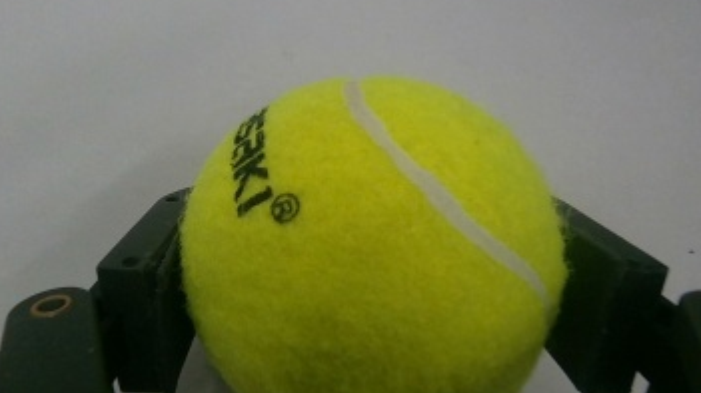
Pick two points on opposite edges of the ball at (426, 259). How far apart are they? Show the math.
Real span ≈ 4.9 cm
Opposite edges: (184, 271), (561, 253)
Span in pixels = sqrt((561 - 184)^2 + (271 - 253)^2) = 377 px
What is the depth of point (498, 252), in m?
0.047
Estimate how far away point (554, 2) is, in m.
0.165
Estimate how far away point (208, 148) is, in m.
0.123
